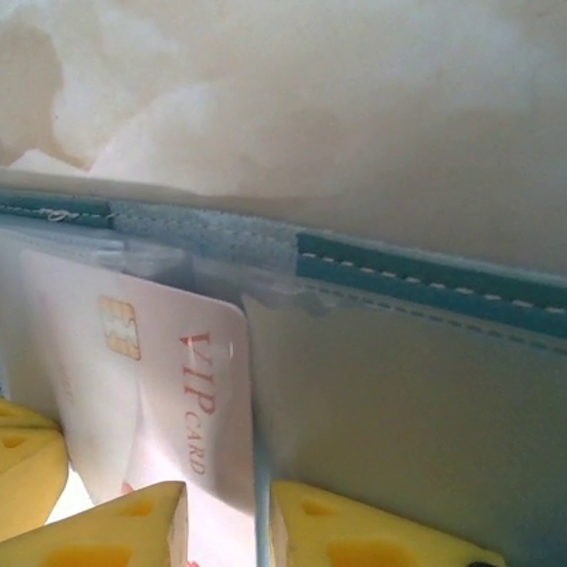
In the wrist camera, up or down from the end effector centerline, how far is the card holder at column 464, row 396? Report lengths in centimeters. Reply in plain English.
3.1 cm up in the wrist view.
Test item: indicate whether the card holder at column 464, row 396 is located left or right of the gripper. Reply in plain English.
It's right for the card holder at column 464, row 396.
